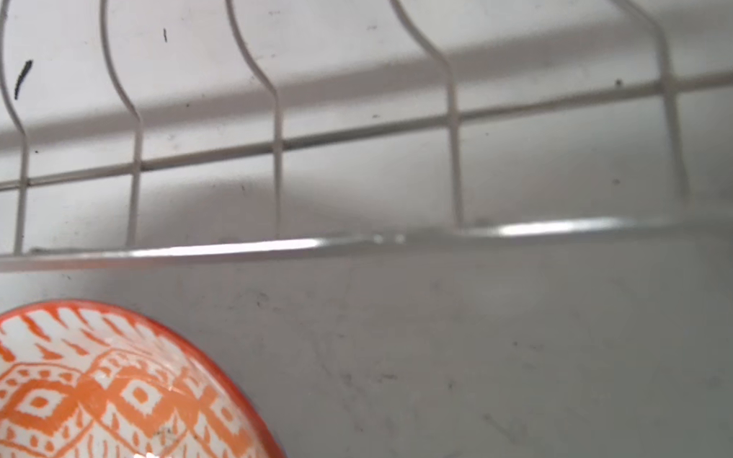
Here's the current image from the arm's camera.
Could you check if the spot at (656, 455) is closer to the camera than 2.4 in? Answer in JSON. -> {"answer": false}
How much depth separates the spot at (673, 362) from the spot at (12, 35)? (Unit: inches) Answer in JSON. -> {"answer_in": 1.2}
Estimate depth: the spot at (188, 142). (Unit: inches) Answer in JSON. -> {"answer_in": 6.0}
Find the depth of the spot at (198, 82). (Unit: inches) Answer in JSON. -> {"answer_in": 6.1}
